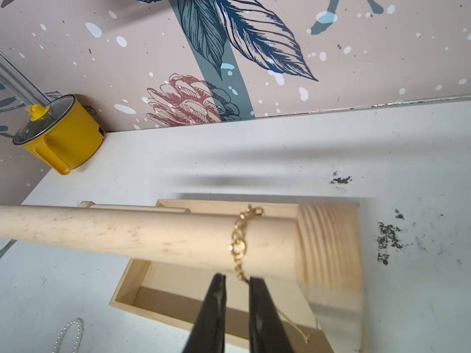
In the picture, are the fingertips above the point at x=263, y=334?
Yes.
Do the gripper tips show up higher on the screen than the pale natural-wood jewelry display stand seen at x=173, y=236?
No.
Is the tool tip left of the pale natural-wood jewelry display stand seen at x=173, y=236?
No.
